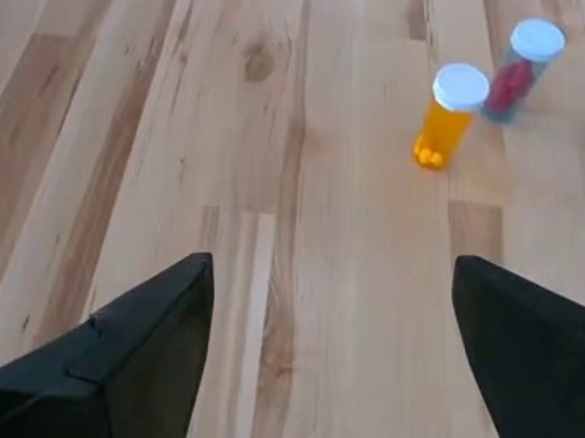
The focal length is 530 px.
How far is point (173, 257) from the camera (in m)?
0.272
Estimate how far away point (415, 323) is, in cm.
26.0
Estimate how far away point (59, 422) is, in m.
0.046
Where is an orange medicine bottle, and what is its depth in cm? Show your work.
Pixel: (460, 81)
Edge pixels: (430, 107), (469, 126)
Apparent size = √((469 − 430)² + (126 − 107)²) = 43 px
Real size ≈ 2.3 cm
Distance = focal length × real size / apparent size = 530 × 2.3 / 43 = 28.3 cm
